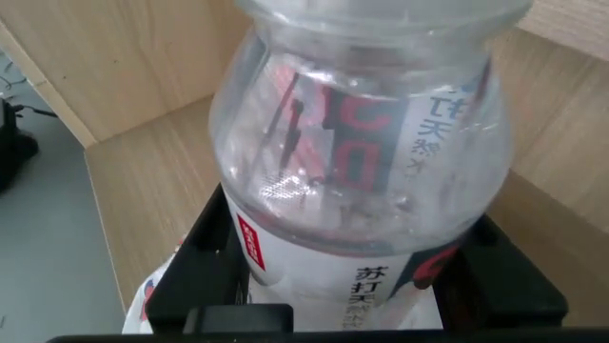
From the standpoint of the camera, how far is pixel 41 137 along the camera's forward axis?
163.4 centimetres

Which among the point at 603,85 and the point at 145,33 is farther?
the point at 145,33

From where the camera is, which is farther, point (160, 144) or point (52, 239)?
point (52, 239)

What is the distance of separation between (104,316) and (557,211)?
128.4cm

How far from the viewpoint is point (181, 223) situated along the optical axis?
39.4cm

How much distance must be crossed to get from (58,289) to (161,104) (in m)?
1.063

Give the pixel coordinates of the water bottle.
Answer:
(362,163)

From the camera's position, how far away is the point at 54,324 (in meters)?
1.071

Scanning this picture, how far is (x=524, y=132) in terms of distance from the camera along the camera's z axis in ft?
1.175

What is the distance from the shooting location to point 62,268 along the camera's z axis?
1192 mm

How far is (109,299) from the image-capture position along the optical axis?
3.573ft

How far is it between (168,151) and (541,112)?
48.7cm

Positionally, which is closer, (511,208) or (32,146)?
(511,208)

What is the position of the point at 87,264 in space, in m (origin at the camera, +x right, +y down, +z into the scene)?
(-0.826, 0.361, 1.188)

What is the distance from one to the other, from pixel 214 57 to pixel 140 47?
0.112 meters

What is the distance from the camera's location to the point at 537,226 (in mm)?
366

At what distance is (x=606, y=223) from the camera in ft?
1.073

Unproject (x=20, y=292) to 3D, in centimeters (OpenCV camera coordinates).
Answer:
(-103.7, 45.2, 114.2)
